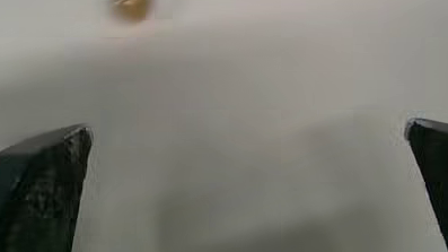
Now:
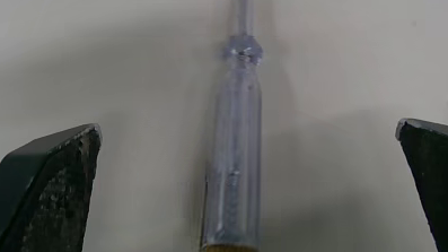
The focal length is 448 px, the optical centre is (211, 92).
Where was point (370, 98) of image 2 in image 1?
out of view
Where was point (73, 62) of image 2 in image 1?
out of view
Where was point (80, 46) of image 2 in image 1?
out of view
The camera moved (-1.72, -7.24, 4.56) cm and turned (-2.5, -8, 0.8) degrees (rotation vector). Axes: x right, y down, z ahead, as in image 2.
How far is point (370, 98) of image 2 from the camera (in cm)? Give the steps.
In image 1: out of view, so can't triangulate
Estimated depth: about 12.9 cm
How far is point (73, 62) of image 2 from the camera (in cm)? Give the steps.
In image 1: out of view, so can't triangulate
Estimated depth: about 14.2 cm
